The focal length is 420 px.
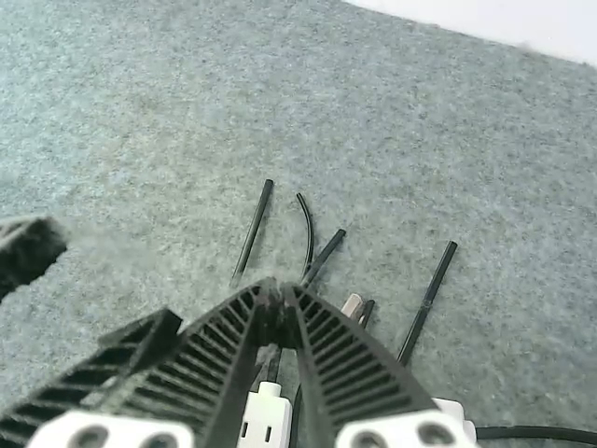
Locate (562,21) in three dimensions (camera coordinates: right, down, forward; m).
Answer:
(0.178, -0.141, 0.293)

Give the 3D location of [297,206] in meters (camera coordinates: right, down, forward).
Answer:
(-0.007, -0.012, 0.288)

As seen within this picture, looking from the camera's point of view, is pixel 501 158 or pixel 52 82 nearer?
pixel 501 158

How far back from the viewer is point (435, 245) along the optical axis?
0.846 feet

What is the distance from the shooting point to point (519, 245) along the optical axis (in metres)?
0.25

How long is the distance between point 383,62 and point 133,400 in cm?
32.7

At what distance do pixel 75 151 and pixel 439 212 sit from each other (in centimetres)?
29.0

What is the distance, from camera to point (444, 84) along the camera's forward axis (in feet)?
1.05

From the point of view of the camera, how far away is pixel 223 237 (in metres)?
0.28

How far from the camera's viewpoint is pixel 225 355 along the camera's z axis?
0.10 meters

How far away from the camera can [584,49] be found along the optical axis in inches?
11.76

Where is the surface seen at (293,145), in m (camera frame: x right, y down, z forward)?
(-0.010, -0.060, 0.316)

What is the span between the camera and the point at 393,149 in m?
0.30

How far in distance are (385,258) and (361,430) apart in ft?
0.62

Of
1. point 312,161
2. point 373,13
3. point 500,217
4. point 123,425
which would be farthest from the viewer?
point 373,13

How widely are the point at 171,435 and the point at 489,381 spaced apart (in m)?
0.20

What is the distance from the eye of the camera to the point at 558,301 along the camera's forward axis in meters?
0.23

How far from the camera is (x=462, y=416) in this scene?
0.20 metres

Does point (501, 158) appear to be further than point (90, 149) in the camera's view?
No

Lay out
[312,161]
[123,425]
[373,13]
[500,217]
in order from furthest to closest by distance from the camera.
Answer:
1. [373,13]
2. [312,161]
3. [500,217]
4. [123,425]

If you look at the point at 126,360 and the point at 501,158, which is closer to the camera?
the point at 126,360

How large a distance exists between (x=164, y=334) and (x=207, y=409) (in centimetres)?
2.1

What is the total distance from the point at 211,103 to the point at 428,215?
7.99 inches
